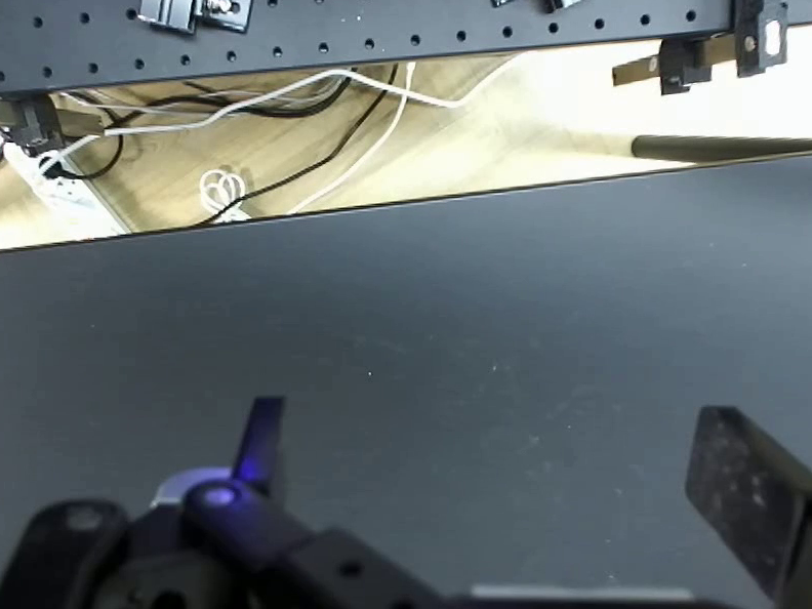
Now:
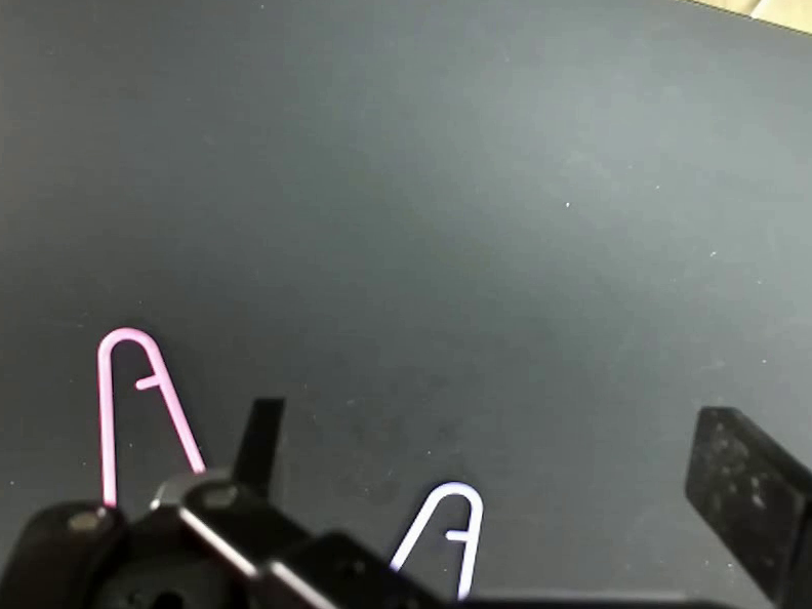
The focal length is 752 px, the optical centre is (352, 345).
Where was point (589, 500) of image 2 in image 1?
[479, 565]
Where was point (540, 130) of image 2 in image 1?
[324, 331]
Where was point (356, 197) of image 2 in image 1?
[213, 423]
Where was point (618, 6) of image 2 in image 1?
[341, 229]
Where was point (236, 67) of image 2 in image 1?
[90, 370]
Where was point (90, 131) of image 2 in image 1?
[10, 447]
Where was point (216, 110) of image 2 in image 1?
[90, 402]
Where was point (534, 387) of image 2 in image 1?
[401, 502]
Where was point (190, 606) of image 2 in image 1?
on the gripper
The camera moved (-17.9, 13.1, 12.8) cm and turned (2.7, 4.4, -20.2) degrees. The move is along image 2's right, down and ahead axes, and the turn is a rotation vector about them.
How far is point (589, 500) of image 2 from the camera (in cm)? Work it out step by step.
Match in image 1: (479, 565)
Lens distortion: small
Without the rotation = (479, 565) rotated by (-2.7, -4.4, 20.2) degrees = (332, 623)
Shift in x = 332 - 589 = -257 px
Pixels from centre = 332 - 352 = -20 px
Depth = (focal length · move right - pixels from centre · move ahead) / shift = (752 · (-17.9) - (-20) · 12.8) / (-257) = (-13460.8 - (-256)) / (-257) = -13204.8 / (-257) = 51.4 cm
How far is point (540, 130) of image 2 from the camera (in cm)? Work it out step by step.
Match in image 1: (324, 331)
Lens distortion: small
Without the rotation = (324, 331) rotated by (-2.7, -4.4, 20.2) degrees = (267, 347)
Shift in x = 267 - 540 = -273 px
Pixels from centre = 267 - 352 = -85 px
Depth = (focal length · move right - pixels from centre · move ahead) / shift = (752 · (-17.9) - (-85) · 12.8) / (-273) = (-13460.8 - (-1088)) / (-273) = -12372.8 / (-273) = 45.3 cm
